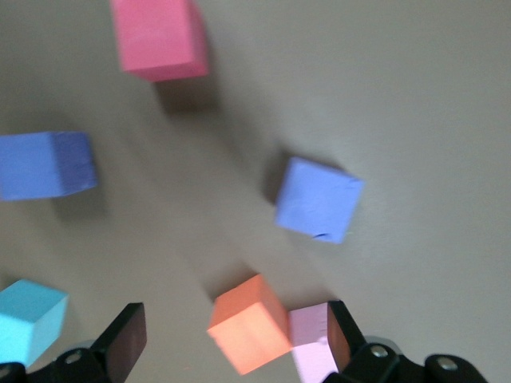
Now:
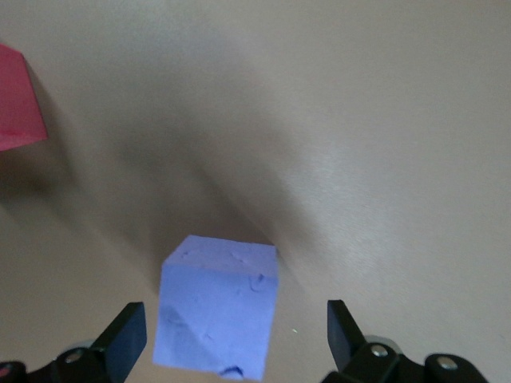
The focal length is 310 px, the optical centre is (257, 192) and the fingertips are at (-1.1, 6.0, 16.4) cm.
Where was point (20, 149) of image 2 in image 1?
[191, 79]
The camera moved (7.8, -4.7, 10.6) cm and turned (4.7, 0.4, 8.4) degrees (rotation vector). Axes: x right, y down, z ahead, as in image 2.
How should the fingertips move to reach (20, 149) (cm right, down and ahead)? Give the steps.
Match in image 1: (191, 79)
Lens distortion: small
Corrected for the turn = (191, 79) rotated by (-4.7, -0.4, -8.4) degrees = (177, 117)
Parallax in x = 177 - 20 = 157 px
Pixels from centre = 177 - 257 = -80 px
Depth = (focal length * move right - pixels from centre * move ahead) / parallax = (310 * 7.8 - (-80) * 10.6) / 157 = (2418 - (-848)) / 157 = 3266 / 157 = 20.8 cm
Right of the camera: about -16.1 cm
Down from the camera: about -2.9 cm
Offset = (right, down, depth) - fingertips = (-16.1, -2.9, 20.8) - (-1.1, 6.0, 16.4) = (-15.0, -8.9, 4.4) cm
If I closed now, would that point be between the fingertips? no
